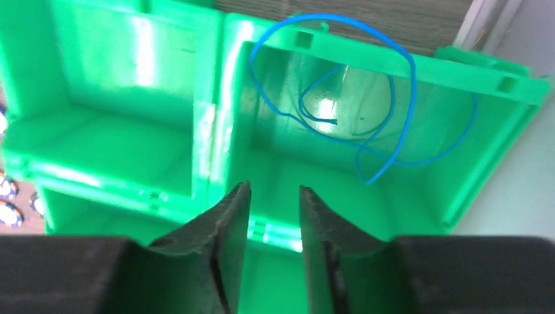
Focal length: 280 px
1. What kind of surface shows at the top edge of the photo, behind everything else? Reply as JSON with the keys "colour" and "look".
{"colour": "dark greyish brown", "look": "wood-like"}
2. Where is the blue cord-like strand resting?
In a green bin, partly over its rim
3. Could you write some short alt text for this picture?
A dark gripper hovers over green plastic bins, one of which holds a curled blue strand.
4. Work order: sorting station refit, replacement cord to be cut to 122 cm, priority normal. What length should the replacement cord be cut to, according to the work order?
122 cm
5. How far apart are the bin at (130,66) and the spot at pixel (236,56) in real space, point to point (millimetres)? Tell me briefly.
139 mm
